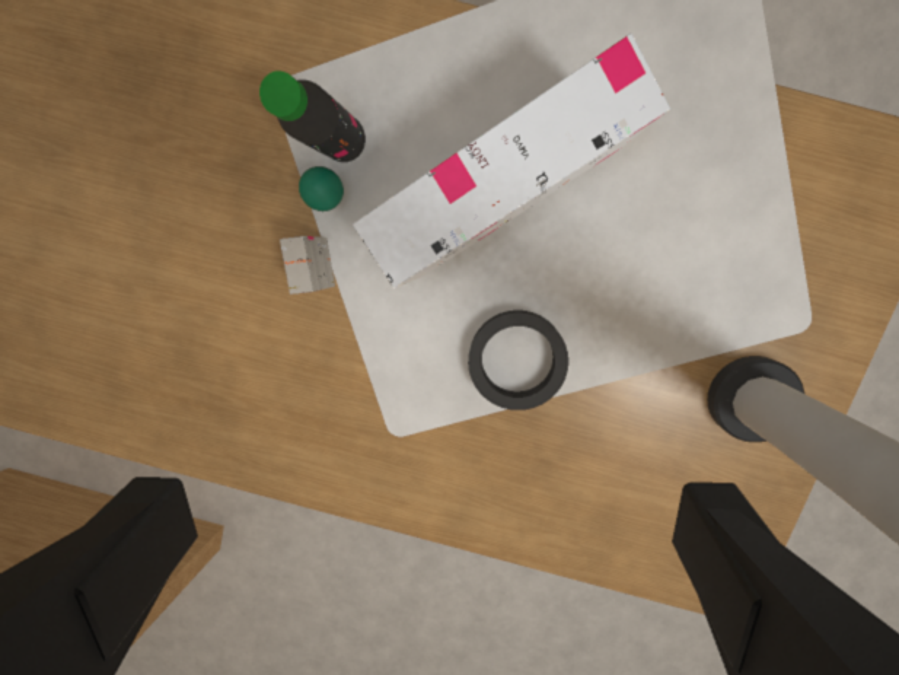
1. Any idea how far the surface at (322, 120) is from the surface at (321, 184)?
0.084 m.
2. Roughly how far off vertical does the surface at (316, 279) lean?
2°.
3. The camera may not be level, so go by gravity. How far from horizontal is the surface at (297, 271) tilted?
0°.
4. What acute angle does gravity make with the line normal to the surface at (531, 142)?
0°.
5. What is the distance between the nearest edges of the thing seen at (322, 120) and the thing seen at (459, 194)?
0.080 m.
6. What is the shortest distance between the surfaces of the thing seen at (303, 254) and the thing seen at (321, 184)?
0.025 m.
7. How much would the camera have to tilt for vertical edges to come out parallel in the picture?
78°.
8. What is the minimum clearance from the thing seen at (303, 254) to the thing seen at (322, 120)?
0.076 m.
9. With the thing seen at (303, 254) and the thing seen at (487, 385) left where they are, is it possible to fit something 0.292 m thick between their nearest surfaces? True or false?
False.
